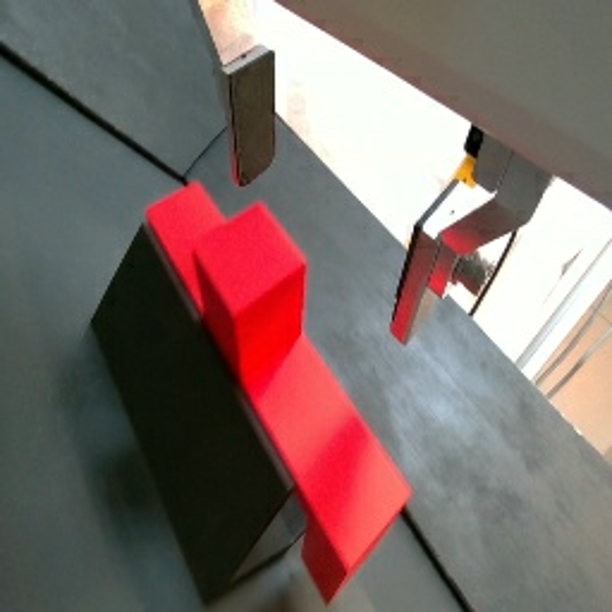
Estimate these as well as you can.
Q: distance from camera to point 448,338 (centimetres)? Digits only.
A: 42.1
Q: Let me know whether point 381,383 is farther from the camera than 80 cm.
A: No.
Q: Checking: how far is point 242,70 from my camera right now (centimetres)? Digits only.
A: 13.4
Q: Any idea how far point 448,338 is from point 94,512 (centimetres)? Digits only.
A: 38.0
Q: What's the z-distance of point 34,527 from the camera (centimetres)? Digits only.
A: 11.0
